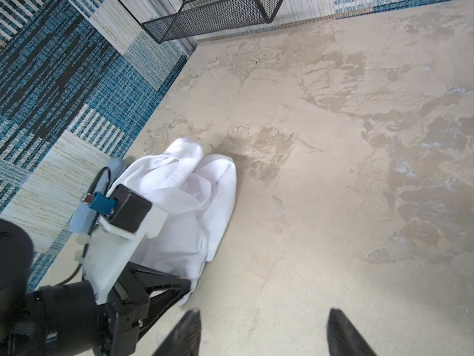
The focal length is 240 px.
Query: In the approach direction, what's the distance between the fingertips and the white cloth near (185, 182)?
[1] 9.7 centimeters [2] 46.3 centimeters [3] 100.9 centimeters [4] 21.2 centimeters
Result: [4]
Query: Looking at the image, is the white cloth situated on the gripper's left or right?
[1] left [2] right
Result: [1]
